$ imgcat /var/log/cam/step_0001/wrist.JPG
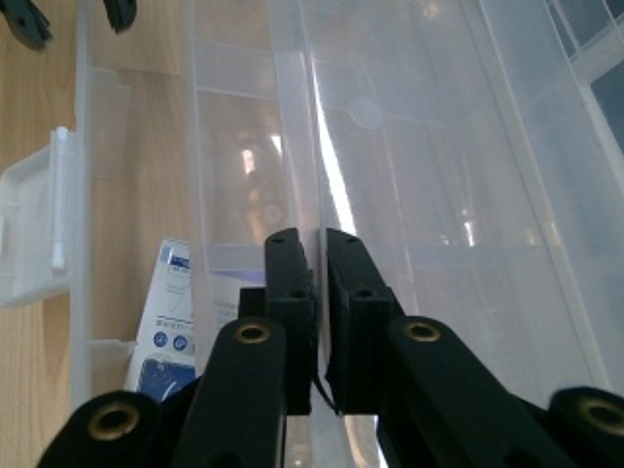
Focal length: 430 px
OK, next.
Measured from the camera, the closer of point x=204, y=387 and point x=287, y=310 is point x=204, y=387.
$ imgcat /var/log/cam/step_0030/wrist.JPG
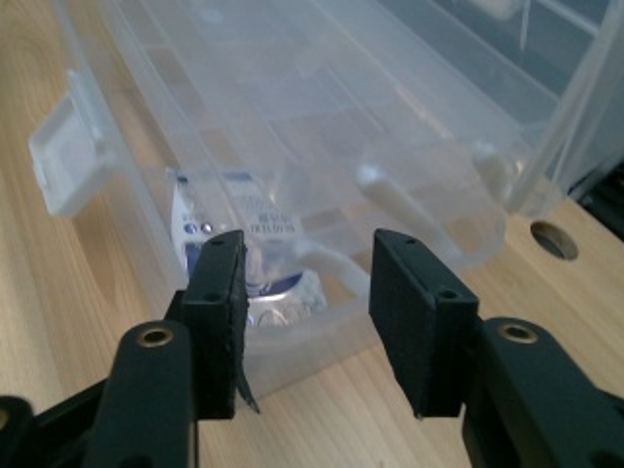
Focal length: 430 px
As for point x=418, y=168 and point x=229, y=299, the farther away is point x=418, y=168.
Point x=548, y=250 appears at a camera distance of 415 mm.
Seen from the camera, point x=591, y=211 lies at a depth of 1819 mm.
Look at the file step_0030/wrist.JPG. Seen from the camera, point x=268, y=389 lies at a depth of 243 mm.
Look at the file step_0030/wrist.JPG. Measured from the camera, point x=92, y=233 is 277 mm away.
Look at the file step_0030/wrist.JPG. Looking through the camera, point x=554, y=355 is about 66 mm away.
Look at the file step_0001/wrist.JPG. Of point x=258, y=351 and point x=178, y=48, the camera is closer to point x=258, y=351.
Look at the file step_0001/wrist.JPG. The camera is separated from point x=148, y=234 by 269 mm.
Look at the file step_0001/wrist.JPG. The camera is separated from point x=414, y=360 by 68 mm.
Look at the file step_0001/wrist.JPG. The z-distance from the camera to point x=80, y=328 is 151 mm.
